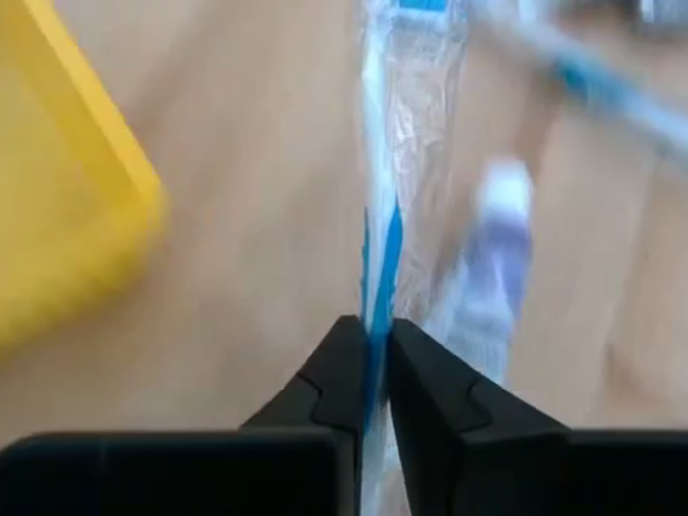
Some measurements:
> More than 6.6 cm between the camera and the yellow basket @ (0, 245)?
yes
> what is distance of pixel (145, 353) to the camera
13.5 cm
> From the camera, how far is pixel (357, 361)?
8.1 cm
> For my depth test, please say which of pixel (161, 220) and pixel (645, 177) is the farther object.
pixel (645, 177)
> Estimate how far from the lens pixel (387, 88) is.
17.7 cm
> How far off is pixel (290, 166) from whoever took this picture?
16.1 cm
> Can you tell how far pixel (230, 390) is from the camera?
13.7 cm
